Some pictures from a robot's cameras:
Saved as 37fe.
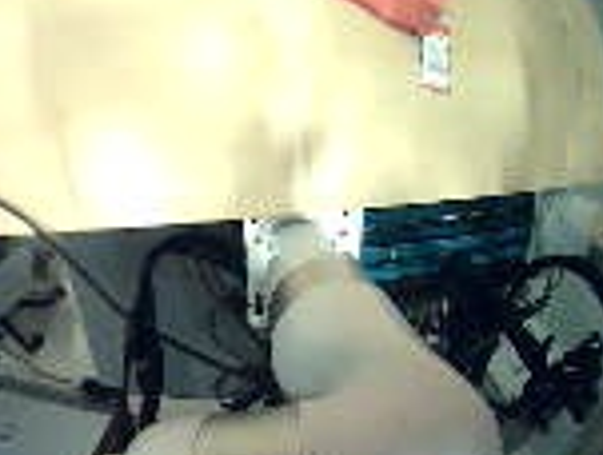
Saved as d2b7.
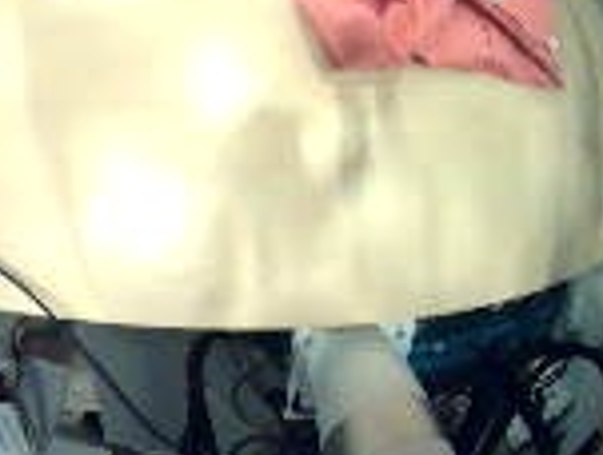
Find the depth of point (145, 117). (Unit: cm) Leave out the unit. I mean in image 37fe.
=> 26.0
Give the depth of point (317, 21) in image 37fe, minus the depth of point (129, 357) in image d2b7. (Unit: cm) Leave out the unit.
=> -16.8
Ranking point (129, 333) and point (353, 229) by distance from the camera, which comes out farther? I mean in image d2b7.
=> point (129, 333)
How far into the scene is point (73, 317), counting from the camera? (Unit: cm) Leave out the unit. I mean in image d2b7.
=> 23.7
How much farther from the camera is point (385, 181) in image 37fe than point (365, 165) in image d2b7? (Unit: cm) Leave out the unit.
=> 8.1
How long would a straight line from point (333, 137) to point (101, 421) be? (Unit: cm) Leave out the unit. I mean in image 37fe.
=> 169.4
